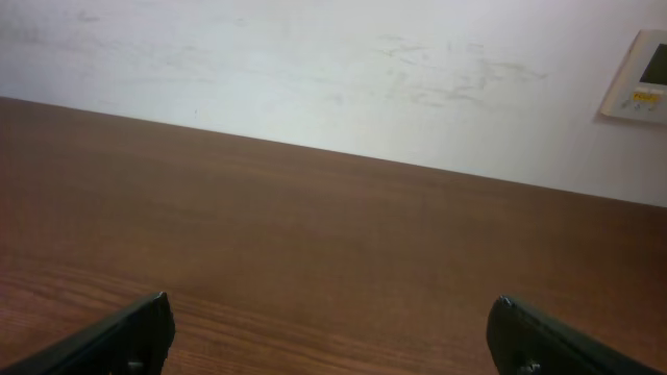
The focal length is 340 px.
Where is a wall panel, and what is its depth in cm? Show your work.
Location: (637, 77)
Opposite edges: (632, 43), (632, 120)
Apparent size = 120 − 43 = 77 px
True size ≈ 11.6 cm
Depth = focal length × true size / apparent size = 340 × 11.6 / 77 = 51.2 cm
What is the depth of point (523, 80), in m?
0.54
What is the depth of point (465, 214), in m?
0.49
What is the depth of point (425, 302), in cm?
33.4
